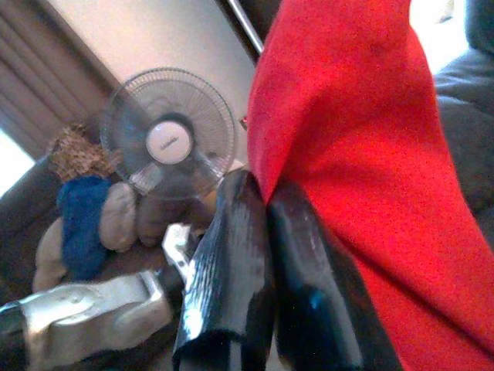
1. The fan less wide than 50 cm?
yes
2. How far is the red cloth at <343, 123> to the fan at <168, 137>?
72.6 cm
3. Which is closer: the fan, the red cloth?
the red cloth
